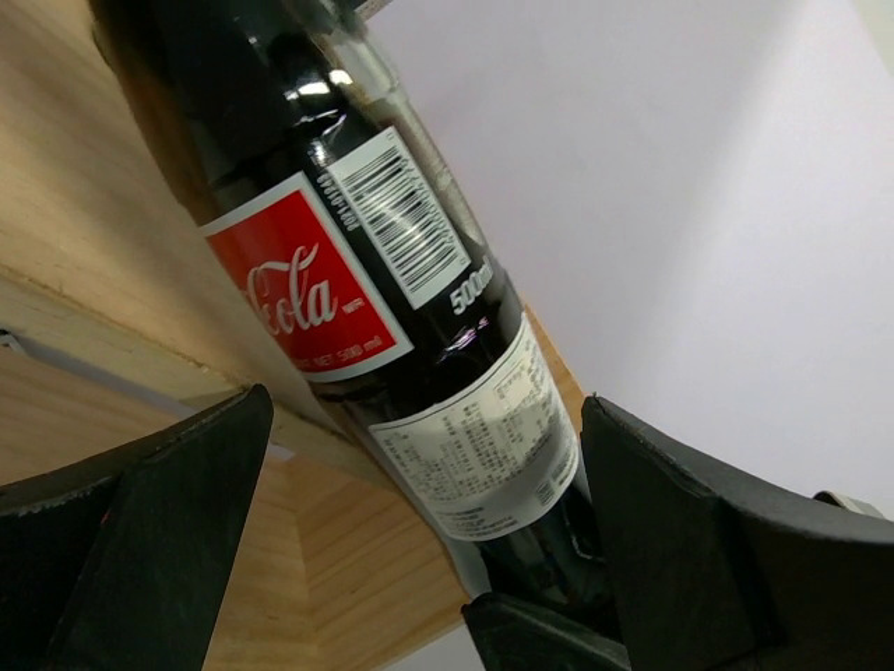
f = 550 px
Is the cola bottle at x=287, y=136 still farther away than 3 centimeters along the line the tool tip is pointing? True or false? -> False.
In image terms, is the cola bottle left of the end effector? True or false? -> True.
